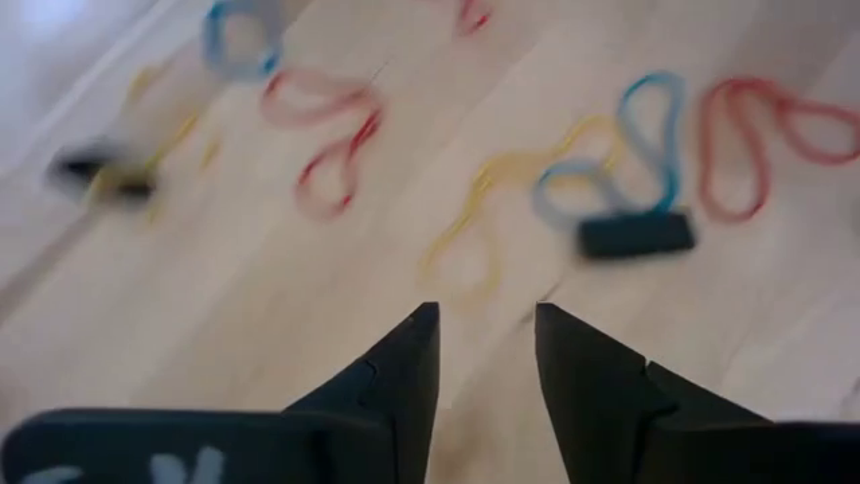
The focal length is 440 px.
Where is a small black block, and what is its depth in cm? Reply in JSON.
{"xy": [622, 235], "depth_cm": 22.1}
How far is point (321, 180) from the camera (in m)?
0.258
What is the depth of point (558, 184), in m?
0.243
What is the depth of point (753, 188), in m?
0.233
